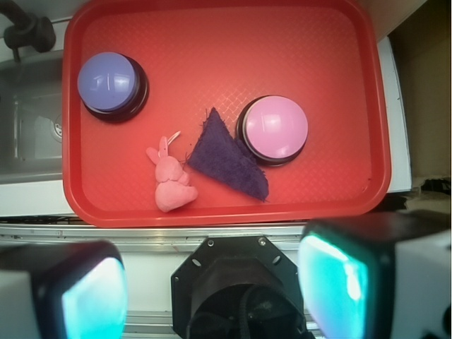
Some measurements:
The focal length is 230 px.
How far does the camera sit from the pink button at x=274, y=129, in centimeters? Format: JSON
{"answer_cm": 26.7}
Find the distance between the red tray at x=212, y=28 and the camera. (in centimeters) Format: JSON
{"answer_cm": 31.1}
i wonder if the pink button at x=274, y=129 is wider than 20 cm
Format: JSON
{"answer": false}
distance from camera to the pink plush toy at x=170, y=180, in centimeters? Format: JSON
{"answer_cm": 27.3}
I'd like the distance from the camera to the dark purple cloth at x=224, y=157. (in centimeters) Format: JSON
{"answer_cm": 27.9}
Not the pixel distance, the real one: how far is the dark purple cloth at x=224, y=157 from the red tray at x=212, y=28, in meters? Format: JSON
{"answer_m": 0.182}
